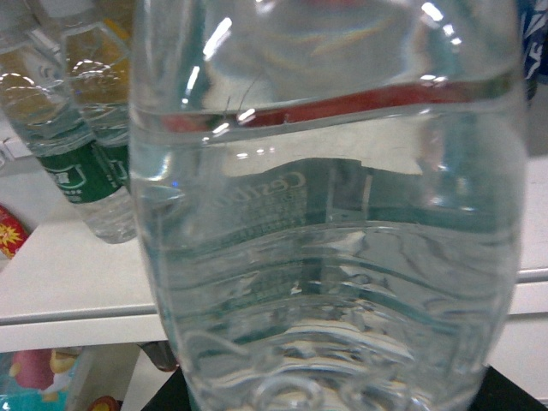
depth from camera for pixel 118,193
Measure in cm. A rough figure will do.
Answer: 33 centimetres
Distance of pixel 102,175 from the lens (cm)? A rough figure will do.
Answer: 31 centimetres
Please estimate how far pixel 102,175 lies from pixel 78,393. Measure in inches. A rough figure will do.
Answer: 14 inches
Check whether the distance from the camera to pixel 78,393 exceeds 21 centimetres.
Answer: yes
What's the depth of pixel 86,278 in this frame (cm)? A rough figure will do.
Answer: 35 centimetres
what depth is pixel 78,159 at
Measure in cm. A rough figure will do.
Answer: 30 centimetres
